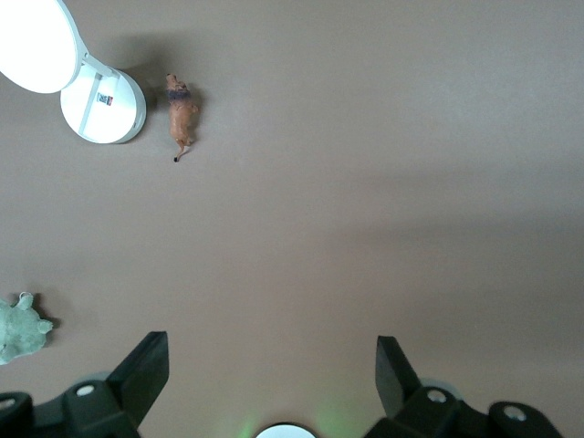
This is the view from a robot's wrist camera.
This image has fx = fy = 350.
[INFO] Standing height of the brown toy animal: 7.6 centimeters.
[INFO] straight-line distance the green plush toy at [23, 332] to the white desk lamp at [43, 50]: 49.7 centimeters.
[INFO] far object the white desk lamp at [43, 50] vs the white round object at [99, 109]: The white round object.
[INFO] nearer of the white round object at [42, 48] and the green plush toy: The white round object.
